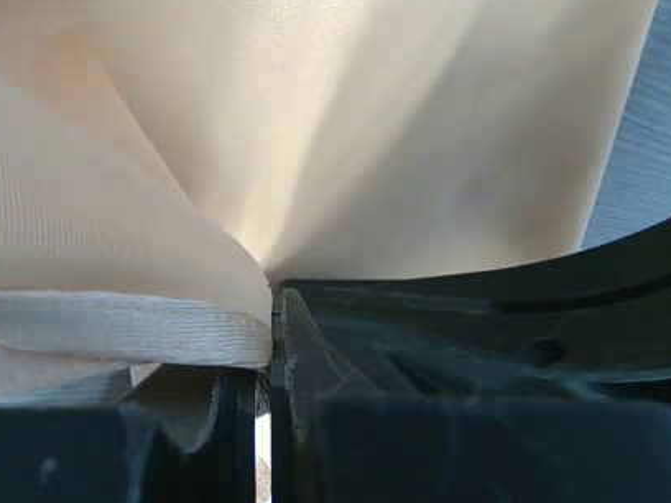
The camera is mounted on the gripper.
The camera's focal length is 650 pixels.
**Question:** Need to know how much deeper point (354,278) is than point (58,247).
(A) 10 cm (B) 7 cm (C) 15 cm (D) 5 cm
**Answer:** A

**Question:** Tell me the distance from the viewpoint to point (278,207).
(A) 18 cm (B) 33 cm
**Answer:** A

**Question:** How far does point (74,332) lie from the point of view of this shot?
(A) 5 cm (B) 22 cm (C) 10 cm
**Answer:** C

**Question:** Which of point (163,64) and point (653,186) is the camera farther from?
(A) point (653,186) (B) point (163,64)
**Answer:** A

